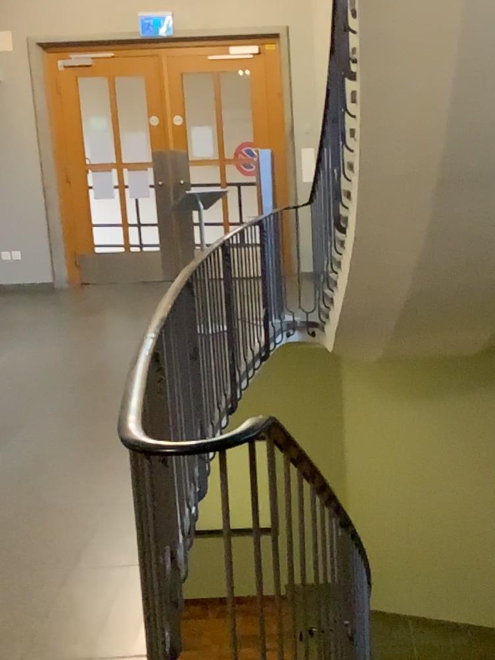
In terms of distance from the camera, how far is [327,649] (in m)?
3.08

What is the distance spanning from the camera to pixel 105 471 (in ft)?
15.2

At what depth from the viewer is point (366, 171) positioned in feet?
15.9

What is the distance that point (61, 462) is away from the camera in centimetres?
481

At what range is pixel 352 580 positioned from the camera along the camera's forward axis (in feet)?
10.7

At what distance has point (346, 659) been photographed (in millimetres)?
3119

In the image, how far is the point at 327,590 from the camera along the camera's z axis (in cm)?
309

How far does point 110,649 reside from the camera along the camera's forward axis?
3.01 metres

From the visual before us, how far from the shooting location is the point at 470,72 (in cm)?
415
